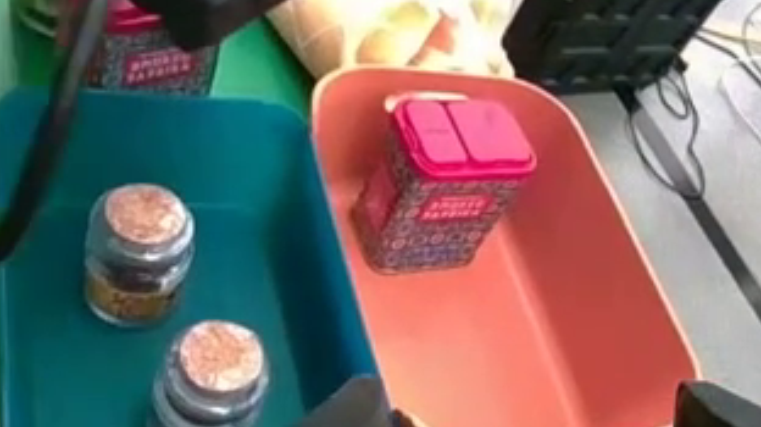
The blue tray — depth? About 367 millimeters from the camera.
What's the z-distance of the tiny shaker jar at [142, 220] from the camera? About 302 millimeters.
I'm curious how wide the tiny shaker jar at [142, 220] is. Roughly 40 millimeters.
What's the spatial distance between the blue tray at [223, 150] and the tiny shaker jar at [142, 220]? Best guess: 76 millimeters.
